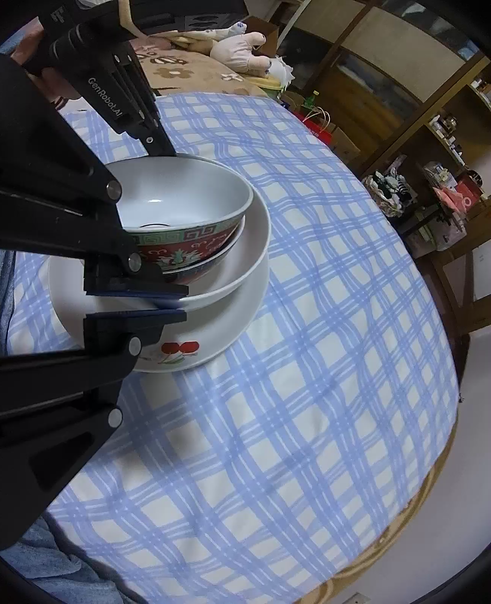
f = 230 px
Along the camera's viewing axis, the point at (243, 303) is nineteen centimetres out.
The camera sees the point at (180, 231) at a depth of ten centimetres.
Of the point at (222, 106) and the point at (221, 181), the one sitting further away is the point at (222, 106).
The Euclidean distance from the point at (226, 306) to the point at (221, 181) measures ten centimetres.
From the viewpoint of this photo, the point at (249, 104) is thirty-eight centimetres away.
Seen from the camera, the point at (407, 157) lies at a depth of ninety-five centimetres.
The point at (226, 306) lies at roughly nineteen centimetres from the camera.
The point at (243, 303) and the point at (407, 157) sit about one hundred fifty-five centimetres from each other.
